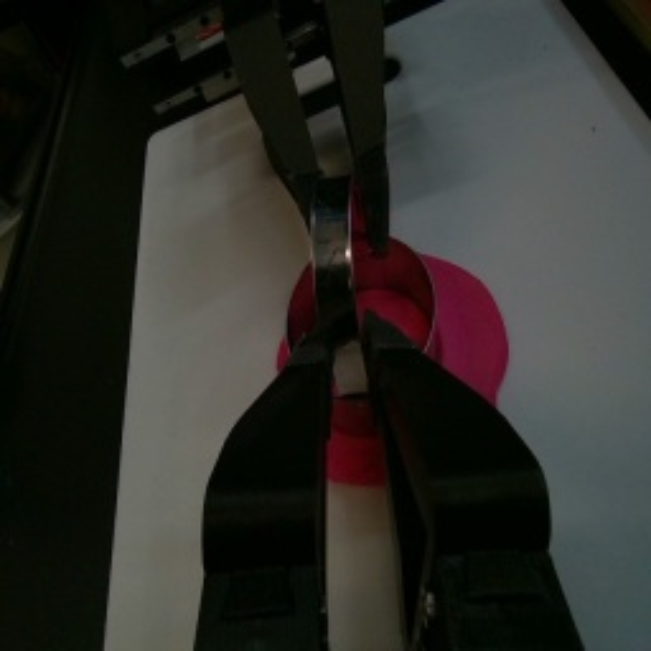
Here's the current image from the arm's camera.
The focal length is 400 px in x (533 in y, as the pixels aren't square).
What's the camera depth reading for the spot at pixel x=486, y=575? 0.069 metres
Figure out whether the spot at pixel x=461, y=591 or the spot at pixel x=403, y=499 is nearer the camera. the spot at pixel x=461, y=591
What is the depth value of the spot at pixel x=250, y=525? 0.070 metres
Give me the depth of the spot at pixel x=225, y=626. 0.065 metres
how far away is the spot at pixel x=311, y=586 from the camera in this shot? 0.069 metres
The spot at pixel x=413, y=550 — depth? 0.104 metres
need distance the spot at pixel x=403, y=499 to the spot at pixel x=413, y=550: 0.011 metres
